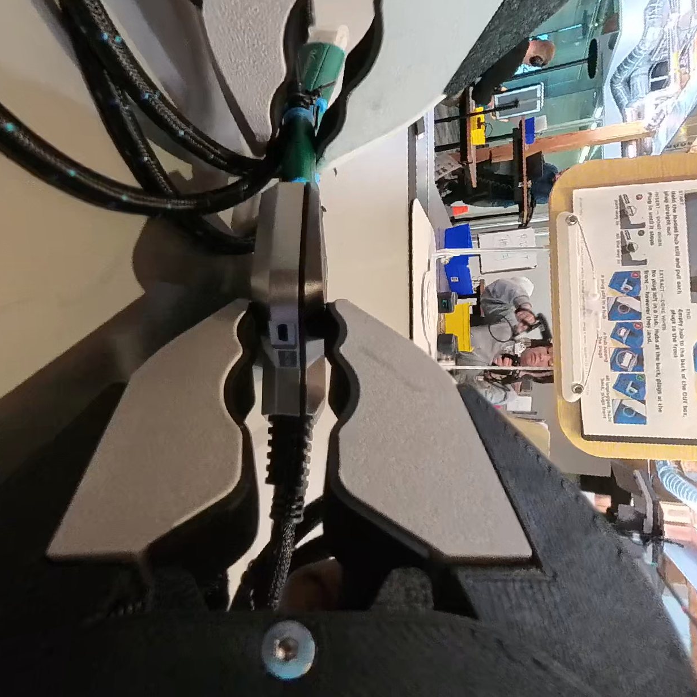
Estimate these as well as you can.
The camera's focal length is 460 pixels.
depth difference (the gripped plug @ [299, 150] farther than the grey hub @ [286, 256]) = 3 cm
depth gap the surface at [586, 373] vs the surface at [333, 446] = 46 cm
the surface at [198, 119]/the printed sheet @ [695, 320] farther from lens = the printed sheet @ [695, 320]
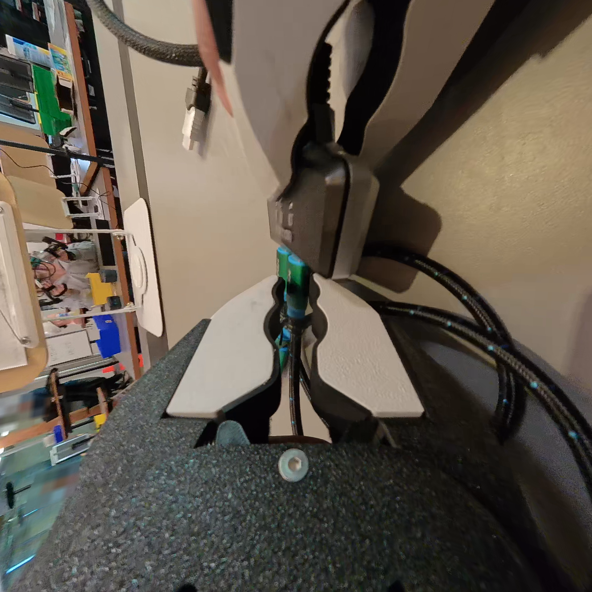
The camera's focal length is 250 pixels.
depth difference (the loose silver connector @ [194, 121] farther than the dark grey hub @ [320, 220]) = 14 cm
depth gap the surface at [63, 455] vs the green plug @ [297, 278] = 261 cm
the beige table @ [512, 160]/the surface at [173, 69] farther from lens = the surface at [173, 69]
